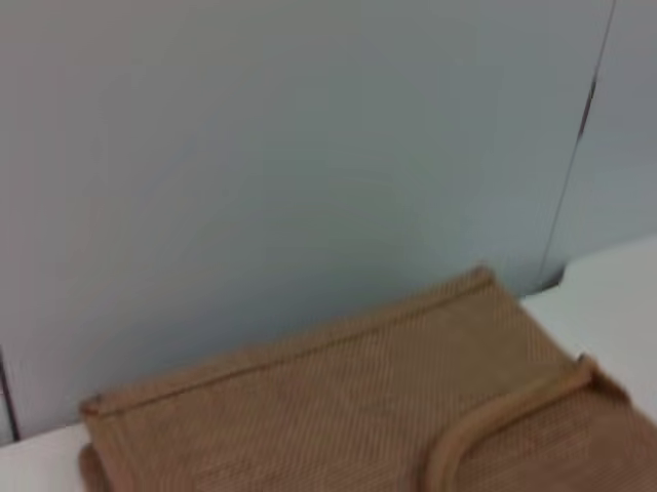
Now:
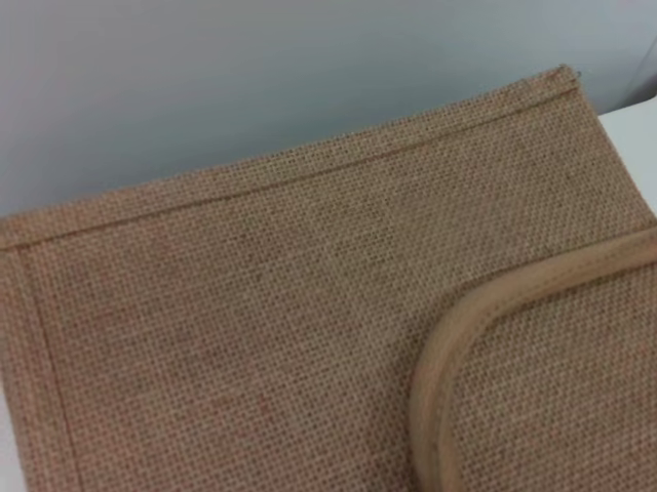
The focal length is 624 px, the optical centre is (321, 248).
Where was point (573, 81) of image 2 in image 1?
[490, 275]
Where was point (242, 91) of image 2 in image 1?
[260, 299]
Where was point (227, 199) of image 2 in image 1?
[263, 368]
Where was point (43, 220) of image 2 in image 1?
[132, 392]
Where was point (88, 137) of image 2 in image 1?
[151, 339]
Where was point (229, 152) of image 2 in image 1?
[248, 348]
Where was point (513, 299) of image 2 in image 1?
[485, 417]
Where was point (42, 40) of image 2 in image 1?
[135, 266]
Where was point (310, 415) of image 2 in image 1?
out of view
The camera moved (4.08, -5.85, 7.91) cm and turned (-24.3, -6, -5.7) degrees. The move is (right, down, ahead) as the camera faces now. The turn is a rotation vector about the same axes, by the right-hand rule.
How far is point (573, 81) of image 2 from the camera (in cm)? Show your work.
Same point in image 1: (490, 275)
Lens distortion: small
With the camera's turn undone = (490, 275) rotated by (24.3, 6, 5.7) degrees = (589, 17)
Disparity in y = 17 - 81 = -64 px
Pixels from centre = 17 - 248 = -231 px
Depth = (focal length · move down - pixels from centre · move ahead) / disparity = (624 · (-5.85) - (-231) · 7.91) / (-64) = (-3650.4 - (-1827.21)) / (-64) = -1823.19 / (-64) = 28.5 cm
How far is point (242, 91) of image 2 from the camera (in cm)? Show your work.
Same point in image 1: (260, 299)
Lens distortion: small
With the camera's turn undone = (260, 299) rotated by (24.3, 6, 5.7) degrees = (334, 23)
Disparity in x = 334 - 242 = 92 px
Pixels from centre = 334 - 321 = 13 px
Depth = (focal length · move right - pixels from centre · move ahead) / disparity = (624 · 4.08 - 13 · 7.91) / 92 = (2545.92 - 102.83) / 92 = 2443.09 / 92 = 26.6 cm
